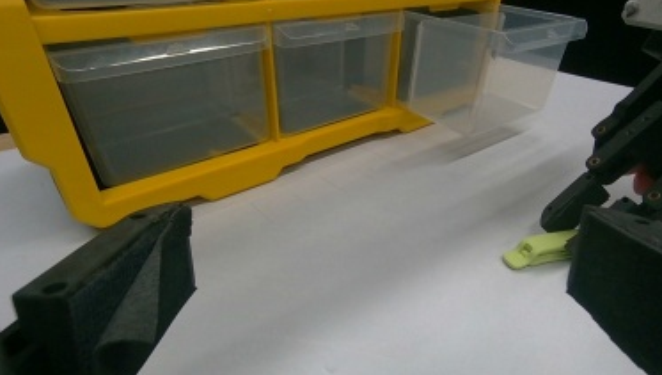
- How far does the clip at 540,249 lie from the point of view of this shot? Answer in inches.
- 8.3 in.
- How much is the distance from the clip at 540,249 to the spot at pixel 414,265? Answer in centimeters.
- 7.0 cm.
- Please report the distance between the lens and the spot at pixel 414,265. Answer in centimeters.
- 21.4 cm.
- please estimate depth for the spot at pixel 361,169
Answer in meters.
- 0.309 m.
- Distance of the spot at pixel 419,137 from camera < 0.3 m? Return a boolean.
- False
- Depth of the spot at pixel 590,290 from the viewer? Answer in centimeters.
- 8.2 cm.
